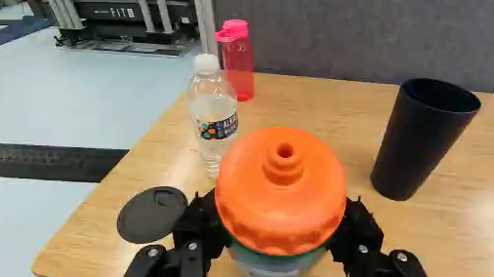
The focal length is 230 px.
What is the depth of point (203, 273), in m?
0.109
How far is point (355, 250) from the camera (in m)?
0.121
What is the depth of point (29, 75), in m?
2.168
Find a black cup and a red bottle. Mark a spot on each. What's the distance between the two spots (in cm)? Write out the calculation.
Black cup: at (422, 138), depth ≈ 27.5 cm
Red bottle: at (236, 59), depth ≈ 50.4 cm
Gap across the image ≈ 31.4 cm
Depth gap = 50.4 − 27.5 = 22.9 cm
Total distance = √(gap across the image² + depth gap²) = √(31.4² + 22.9²) = 38.9 cm
